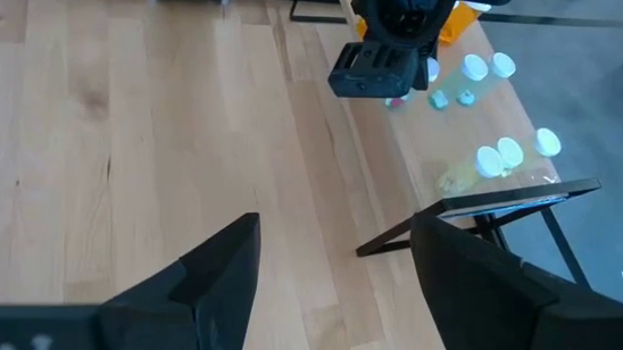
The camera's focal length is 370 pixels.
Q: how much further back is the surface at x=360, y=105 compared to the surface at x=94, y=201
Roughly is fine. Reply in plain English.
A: Depth-wise, the surface at x=360, y=105 exceeds the surface at x=94, y=201 by 183 millimeters.
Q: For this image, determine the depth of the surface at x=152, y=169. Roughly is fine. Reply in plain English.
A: The surface at x=152, y=169 sits 427 millimeters from the camera.
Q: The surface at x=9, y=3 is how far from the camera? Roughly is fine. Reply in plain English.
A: The estimated depth of the surface at x=9, y=3 from the camera is 452 millimeters.
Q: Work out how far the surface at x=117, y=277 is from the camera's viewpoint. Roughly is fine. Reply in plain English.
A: The surface at x=117, y=277 lies at roughly 371 millimeters from the camera.
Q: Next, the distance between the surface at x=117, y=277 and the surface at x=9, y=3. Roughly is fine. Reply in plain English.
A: As the crow flies, the surface at x=117, y=277 to the surface at x=9, y=3 is 390 millimeters.
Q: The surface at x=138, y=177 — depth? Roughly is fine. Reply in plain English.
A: From where the picture was taken, the surface at x=138, y=177 is about 418 millimeters away.
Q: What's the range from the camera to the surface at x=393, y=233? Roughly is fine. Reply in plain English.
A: The z-distance from the camera to the surface at x=393, y=233 is 392 millimeters.
